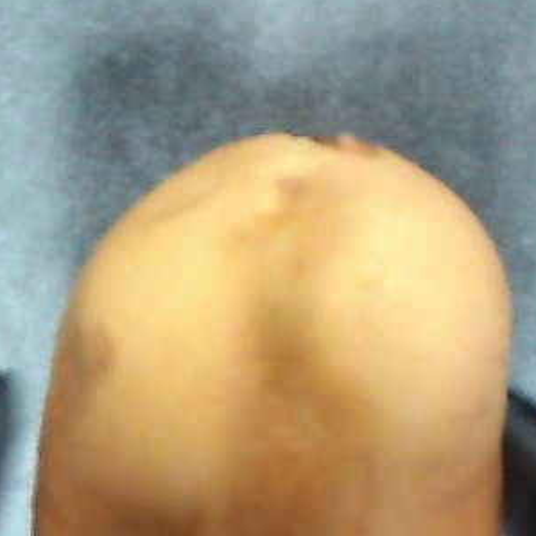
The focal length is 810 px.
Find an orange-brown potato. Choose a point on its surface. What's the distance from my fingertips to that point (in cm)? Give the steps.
Where the fingertips would meet: at (254, 389), depth ≈ 13.4 cm
Orange-brown potato: at (276, 380), depth ≈ 8.7 cm
Ahead = object depth − fingertip depth = 8.7 − 13.4 = -4.7 cm
Right of the fingertips ≈ 0.3 cm
Down from the fingertips ≈ -1.0 cm
Total distance = √(ahead² + right² + down²) = √((-4.7)² + 0.3² + (-1.0)²) = 4.8 cm
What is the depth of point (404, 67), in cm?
13.7
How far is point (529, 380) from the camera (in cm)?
14.0
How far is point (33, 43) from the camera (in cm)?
14.6
